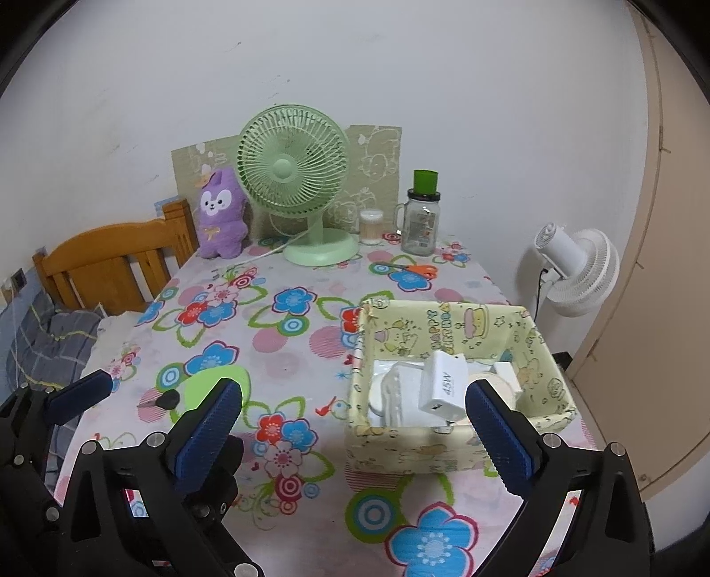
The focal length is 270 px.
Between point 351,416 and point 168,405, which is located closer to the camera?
point 351,416

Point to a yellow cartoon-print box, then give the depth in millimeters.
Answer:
(448,448), 171 millimeters

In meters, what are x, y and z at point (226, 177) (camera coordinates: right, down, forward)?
(-0.302, -0.305, 0.557)

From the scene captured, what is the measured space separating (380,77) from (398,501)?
0.758 meters

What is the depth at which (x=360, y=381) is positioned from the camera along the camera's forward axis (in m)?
0.206

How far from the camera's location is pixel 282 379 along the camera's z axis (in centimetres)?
32.6

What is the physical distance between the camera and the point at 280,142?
38.1 centimetres

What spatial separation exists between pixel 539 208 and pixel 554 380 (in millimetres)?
722

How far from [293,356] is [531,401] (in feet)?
0.970

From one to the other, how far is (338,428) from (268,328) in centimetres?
19.7

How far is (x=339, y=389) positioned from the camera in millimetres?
315

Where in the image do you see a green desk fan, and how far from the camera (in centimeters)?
[295,182], 41.8 centimeters

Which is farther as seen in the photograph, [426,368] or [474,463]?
[426,368]

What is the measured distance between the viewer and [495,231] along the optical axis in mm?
721

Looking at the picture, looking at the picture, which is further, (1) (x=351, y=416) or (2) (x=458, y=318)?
(2) (x=458, y=318)

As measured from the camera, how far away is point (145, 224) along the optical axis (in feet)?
1.935

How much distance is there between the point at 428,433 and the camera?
16.6 centimetres

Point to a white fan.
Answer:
(577, 266)

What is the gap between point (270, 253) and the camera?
60.9 cm

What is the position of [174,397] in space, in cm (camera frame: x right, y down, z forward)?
(-23.3, 12.1, 28.7)
